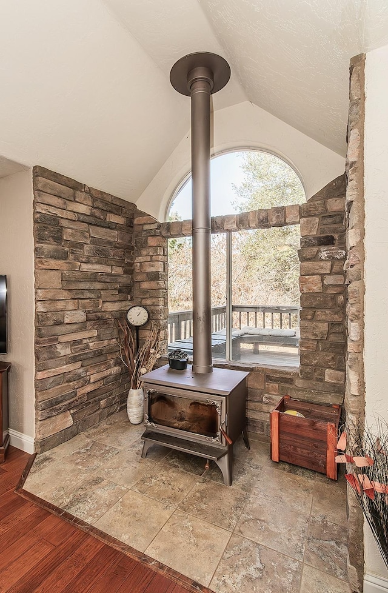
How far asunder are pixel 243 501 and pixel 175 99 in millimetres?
3400

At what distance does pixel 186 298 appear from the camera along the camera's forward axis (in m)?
3.55

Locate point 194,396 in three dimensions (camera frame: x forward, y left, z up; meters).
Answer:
(2.22, 0.00, -0.76)

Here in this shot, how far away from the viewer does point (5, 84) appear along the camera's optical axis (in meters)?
1.91

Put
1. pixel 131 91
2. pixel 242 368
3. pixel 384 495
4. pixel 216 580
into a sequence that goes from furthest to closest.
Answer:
pixel 242 368 → pixel 131 91 → pixel 216 580 → pixel 384 495

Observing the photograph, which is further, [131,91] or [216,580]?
[131,91]

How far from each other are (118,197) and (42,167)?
3.16ft

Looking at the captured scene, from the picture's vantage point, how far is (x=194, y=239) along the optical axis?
2547mm

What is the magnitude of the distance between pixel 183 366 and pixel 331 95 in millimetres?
2255

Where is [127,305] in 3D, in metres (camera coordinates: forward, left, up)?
(3.56, 0.82, -0.12)

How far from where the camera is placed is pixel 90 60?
204 cm

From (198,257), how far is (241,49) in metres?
1.48

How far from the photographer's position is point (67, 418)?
281 cm

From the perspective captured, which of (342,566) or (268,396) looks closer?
(342,566)

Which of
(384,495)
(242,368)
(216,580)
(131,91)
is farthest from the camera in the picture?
(242,368)

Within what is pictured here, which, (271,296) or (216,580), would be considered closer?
(216,580)

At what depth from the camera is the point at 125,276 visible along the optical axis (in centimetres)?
350

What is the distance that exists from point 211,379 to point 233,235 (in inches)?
61.2

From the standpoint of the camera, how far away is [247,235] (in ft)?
9.98

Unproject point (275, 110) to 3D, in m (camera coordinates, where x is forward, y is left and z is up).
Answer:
(2.55, -0.72, 1.64)

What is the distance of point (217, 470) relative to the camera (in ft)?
7.68

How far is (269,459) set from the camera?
2.48m

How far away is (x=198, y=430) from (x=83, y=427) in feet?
4.54
